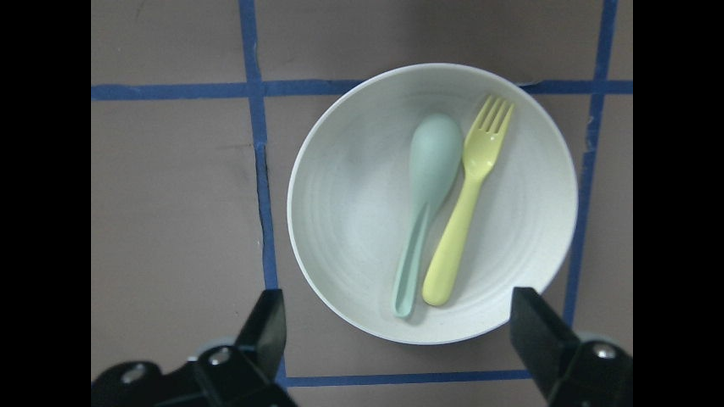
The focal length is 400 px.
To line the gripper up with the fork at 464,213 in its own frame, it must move 0.004 meters up.
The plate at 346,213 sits 0.292 meters from the camera.
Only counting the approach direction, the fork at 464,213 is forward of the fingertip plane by 0.132 meters.
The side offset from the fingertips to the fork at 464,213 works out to 0.054 meters to the right.
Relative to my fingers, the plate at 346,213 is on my left.
